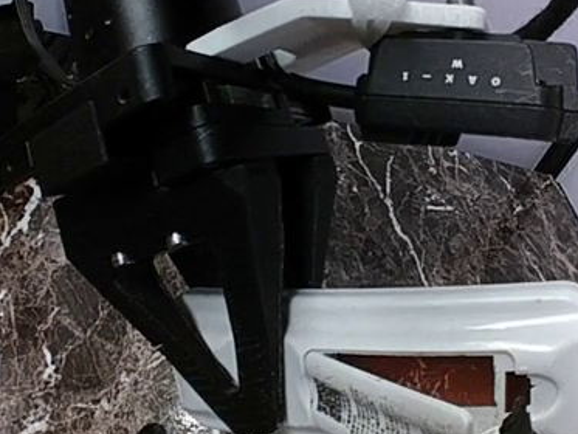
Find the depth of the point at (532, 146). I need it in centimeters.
About 77.2 cm
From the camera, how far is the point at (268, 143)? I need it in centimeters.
About 13.6 cm
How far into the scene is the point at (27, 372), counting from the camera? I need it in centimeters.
About 33.0 cm
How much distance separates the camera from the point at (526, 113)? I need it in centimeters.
About 10.5 cm
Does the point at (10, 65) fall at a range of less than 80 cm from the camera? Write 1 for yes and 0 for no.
1
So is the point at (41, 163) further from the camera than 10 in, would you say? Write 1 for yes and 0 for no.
0
